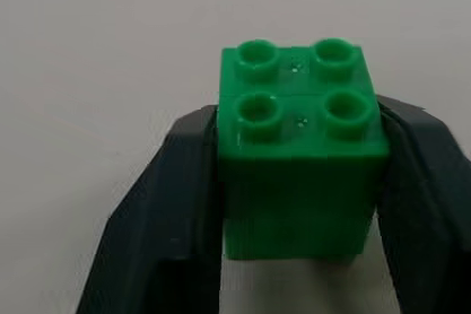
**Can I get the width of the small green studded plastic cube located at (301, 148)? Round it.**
Around 3 cm, I'd say.

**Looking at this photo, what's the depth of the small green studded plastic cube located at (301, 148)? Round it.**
I'd say 8 cm.

